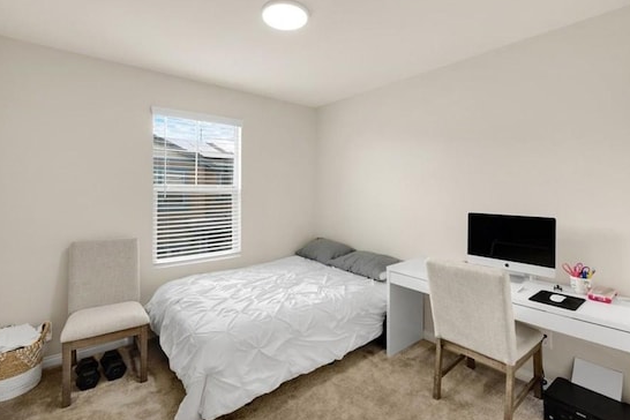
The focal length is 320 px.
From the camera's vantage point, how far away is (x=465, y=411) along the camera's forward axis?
212 centimetres

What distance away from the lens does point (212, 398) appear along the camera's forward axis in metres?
1.88

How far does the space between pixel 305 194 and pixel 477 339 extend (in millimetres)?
2672

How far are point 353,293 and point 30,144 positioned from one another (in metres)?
2.83

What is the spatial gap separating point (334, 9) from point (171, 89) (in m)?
1.84

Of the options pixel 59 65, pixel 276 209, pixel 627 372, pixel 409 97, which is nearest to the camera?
pixel 627 372

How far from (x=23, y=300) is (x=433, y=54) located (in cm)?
380

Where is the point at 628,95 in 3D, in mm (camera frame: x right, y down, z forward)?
(1935, -713, 1987)

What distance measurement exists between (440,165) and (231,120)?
220 centimetres

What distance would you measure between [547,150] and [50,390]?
393cm

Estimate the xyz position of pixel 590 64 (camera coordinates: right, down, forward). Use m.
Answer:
(1.82, -0.97, 2.12)

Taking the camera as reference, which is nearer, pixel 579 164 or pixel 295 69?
pixel 579 164

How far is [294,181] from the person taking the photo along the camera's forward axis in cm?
407

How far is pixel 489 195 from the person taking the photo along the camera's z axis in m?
2.64

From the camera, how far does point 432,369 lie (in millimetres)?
2588

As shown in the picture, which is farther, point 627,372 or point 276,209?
point 276,209

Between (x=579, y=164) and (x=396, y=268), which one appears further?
(x=396, y=268)

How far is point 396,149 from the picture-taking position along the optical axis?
3300 mm

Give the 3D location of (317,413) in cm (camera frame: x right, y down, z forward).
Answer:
(2, 129, 207)

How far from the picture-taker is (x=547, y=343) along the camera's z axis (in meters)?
2.34

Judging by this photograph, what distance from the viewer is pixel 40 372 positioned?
2353 millimetres

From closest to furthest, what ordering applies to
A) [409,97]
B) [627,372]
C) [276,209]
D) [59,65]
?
[627,372] → [59,65] → [409,97] → [276,209]

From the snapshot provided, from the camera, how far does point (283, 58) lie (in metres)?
2.65
